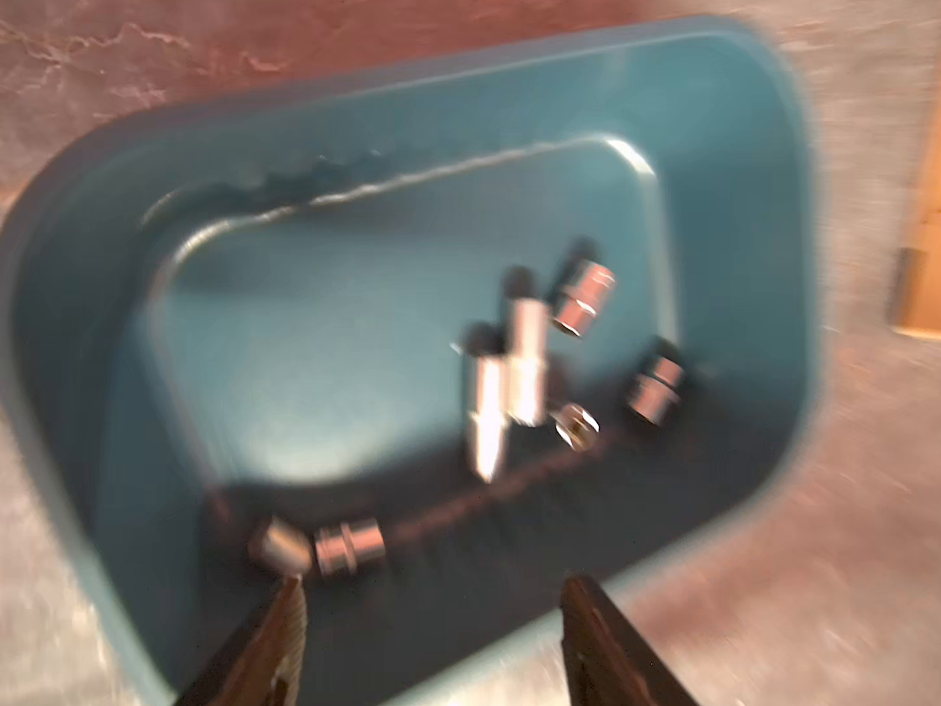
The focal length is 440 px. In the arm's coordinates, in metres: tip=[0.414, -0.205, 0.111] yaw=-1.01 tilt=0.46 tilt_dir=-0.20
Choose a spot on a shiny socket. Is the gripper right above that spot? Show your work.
Shiny socket: at (583, 297)
Where the gripper would land: (360, 449)
Error right in the picture ≈ 0.094 m
Error up in the picture ≈ 0.058 m
Picture right, in the arm's axes = (cos(yaw), sin(yaw)) = (cos(-1.01), sin(-1.01)) = (0.532, -0.847)
Picture up, in the arm's axes = (-sin(yaw), cos(yaw)) = (0.847, 0.532)
Move = error right * picture right + error up * picture up = 0.094 * (0.532, -0.847) + 0.058 * (0.847, 0.532) = (0.099, -0.049) m
New position = tip + move = (0.414, -0.205) + (0.099, -0.049) = (0.513, -0.254) m
Distance to move = sqrt(0.099^2 + (-0.049)^2) = 0.110 m
Lined up (within 0.02 m)? 0.110 >= 0.02, so no
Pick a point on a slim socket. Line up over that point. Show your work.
Slim socket: at (487, 389)
Where the gripper would land: (360, 449)
Error right in the picture ≈ 0.051 m
Error up in the picture ≈ 0.022 m
Picture right, in the arm's axes = (cos(yaw), sin(yaw)) = (cos(-1.01), sin(-1.01)) = (0.532, -0.847)
Picture up, in the arm's axes = (-sin(yaw), cos(yaw)) = (0.847, 0.532)
Move = error right * picture right + error up * picture up = 0.051 * (0.532, -0.847) + 0.022 * (0.847, 0.532) = (0.046, -0.031) m
New position = tip + move = (0.414, -0.205) + (0.046, -0.031) = (0.460, -0.236) m
Distance to move = sqrt(0.046^2 + (-0.031)^2) = 0.055 m
Lined up before the move (within 0.02 m)? 0.055 >= 0.02, so no
